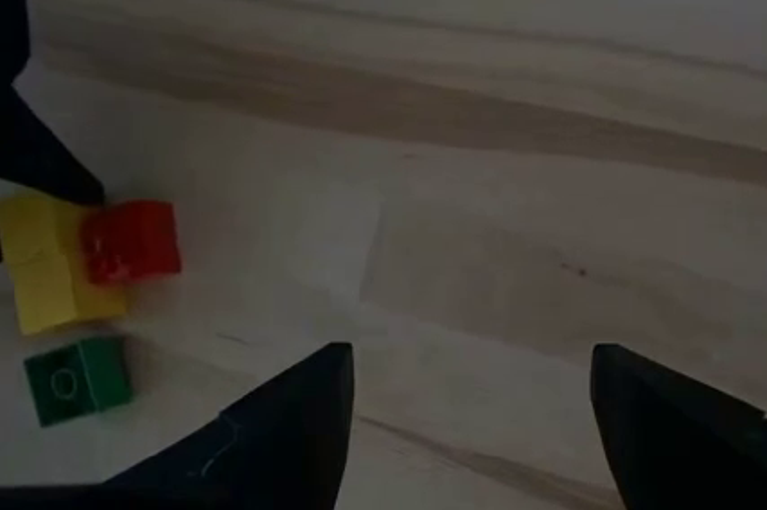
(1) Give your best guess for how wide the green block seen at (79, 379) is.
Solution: approximately 3.9 cm
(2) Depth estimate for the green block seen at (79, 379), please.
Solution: approximately 25.1 cm
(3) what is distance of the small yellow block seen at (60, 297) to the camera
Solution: approximately 24.2 cm
